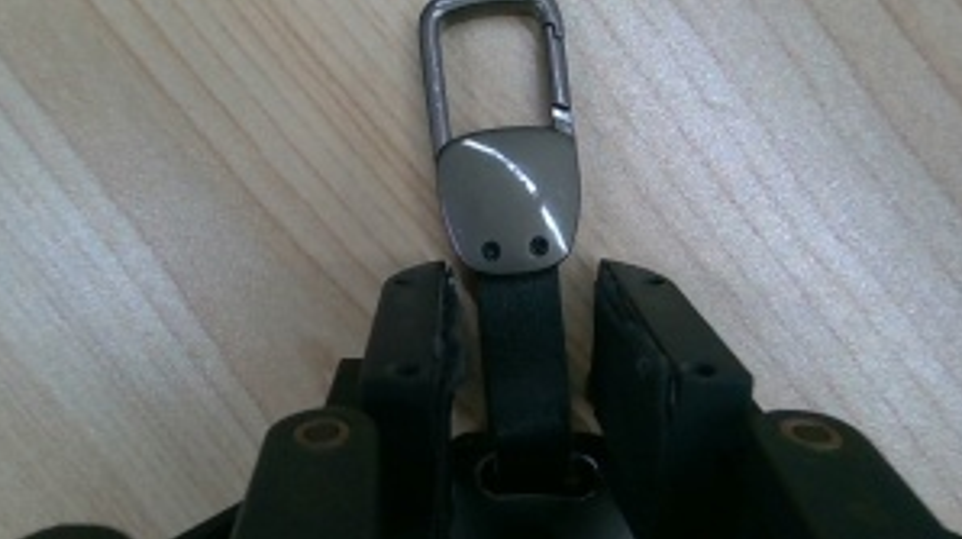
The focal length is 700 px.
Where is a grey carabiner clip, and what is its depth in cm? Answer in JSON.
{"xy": [505, 166], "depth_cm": 10.0}
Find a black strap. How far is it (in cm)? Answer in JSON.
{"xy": [518, 298], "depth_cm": 9.8}
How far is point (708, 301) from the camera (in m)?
0.109
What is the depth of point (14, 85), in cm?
11.1
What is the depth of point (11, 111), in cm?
11.1
